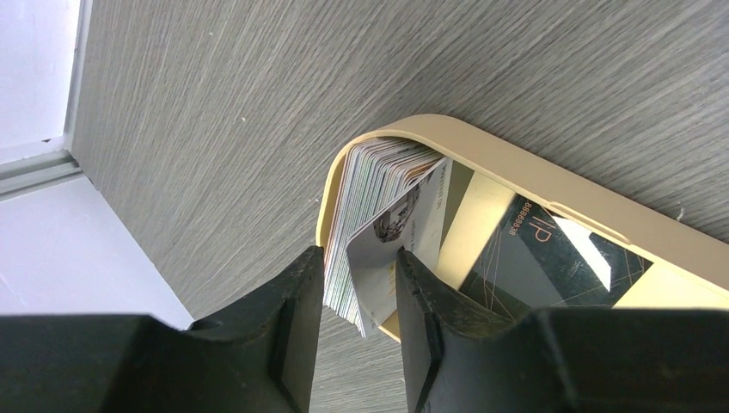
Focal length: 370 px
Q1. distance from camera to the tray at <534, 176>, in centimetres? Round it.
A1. It's roughly 13cm from the lens.

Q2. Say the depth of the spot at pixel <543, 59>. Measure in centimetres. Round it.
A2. 14cm.

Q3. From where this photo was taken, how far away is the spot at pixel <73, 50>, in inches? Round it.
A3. That's 14in.

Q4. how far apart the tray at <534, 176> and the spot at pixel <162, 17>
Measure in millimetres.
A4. Best guess: 254mm.

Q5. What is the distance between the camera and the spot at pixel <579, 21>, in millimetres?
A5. Close to 130mm.

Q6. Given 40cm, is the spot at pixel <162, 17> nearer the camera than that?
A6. Yes.

